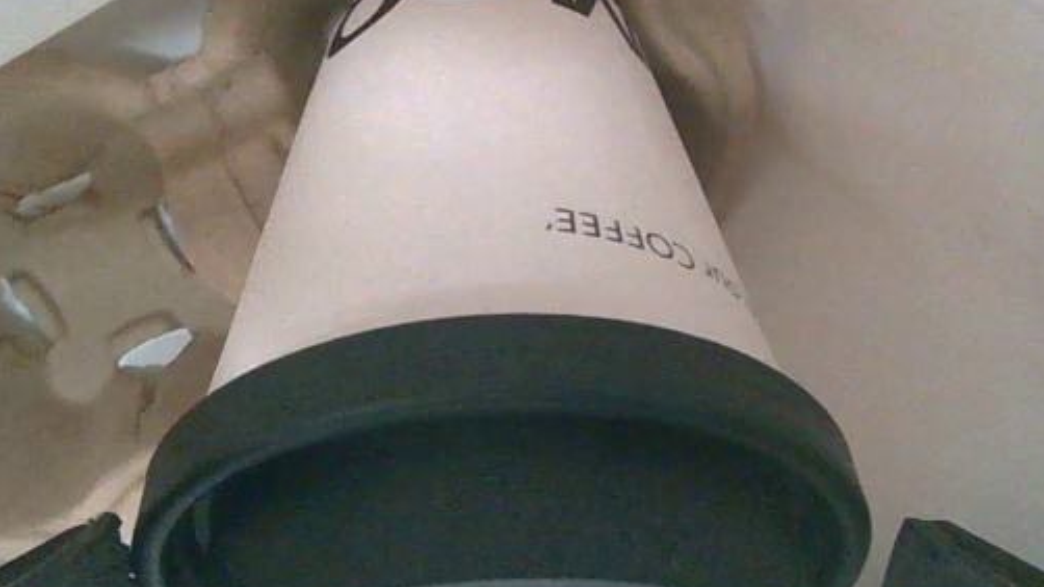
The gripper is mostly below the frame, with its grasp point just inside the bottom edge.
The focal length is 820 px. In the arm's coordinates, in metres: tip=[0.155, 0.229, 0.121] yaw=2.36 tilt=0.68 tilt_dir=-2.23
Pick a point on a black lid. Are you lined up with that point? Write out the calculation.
Black lid: pixel (460, 544)
Where the gripper would land if lowered vertically: (510, 565)
Gap right in the picture: about -0.002 m
Gap up in the picture: about 0.004 m
Picture right, in the arm's axes = (cos(yaw), sin(yaw)) = (cos(2.36), sin(2.36)) = (-0.710, 0.704)
Picture up, in the arm's axes = (-sin(yaw), cos(yaw)) = (-0.704, -0.710)
Move = gap right * picture right + gap up * picture up = -0.002 * (-0.710, 0.704) + 0.004 * (-0.704, -0.710) = (-0.001, -0.004) m
Goal = tip + move = (0.155, 0.229) + (-0.001, -0.004) = (0.154, 0.225) m
Distance to move = sqrt((-0.001)^2 + (-0.004)^2) = 0.004 m
Lined up (within 0.02 m)? 0.004 < 0.02, so yes
